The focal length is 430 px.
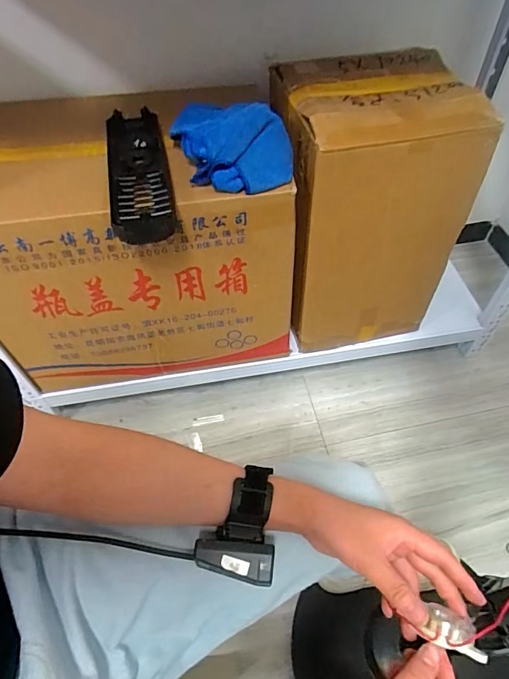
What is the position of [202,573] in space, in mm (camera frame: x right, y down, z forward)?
(-46, 212, 384)

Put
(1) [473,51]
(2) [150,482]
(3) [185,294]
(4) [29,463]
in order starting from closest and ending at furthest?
1. (4) [29,463]
2. (2) [150,482]
3. (3) [185,294]
4. (1) [473,51]

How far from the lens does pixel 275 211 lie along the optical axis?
720mm

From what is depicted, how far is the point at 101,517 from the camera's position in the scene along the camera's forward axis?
36.0 cm

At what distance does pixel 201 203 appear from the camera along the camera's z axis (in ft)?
2.25

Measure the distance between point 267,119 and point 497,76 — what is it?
28.32 inches

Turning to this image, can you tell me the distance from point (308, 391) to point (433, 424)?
33.7cm

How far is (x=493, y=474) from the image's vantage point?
101.5 centimetres

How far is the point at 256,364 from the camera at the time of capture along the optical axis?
106.2cm

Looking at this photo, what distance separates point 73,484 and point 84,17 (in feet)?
2.78

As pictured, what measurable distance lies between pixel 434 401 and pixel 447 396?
0.04m

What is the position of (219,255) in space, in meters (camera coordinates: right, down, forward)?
(-0.060, -0.145, 0.773)

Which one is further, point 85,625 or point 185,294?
point 185,294

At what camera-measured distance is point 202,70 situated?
87.5cm

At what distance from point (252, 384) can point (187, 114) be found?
673mm

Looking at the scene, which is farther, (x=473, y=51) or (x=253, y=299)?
(x=473, y=51)

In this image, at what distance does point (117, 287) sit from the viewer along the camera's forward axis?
0.79m

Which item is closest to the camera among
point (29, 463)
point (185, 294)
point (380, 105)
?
point (29, 463)

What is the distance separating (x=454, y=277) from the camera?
1.15m

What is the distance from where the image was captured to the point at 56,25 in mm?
843

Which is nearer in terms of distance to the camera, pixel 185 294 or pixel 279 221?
pixel 279 221

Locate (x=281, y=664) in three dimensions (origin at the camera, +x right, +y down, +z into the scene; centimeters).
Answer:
(5.1, 60.5, 77.6)

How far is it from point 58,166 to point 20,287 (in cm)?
22.0
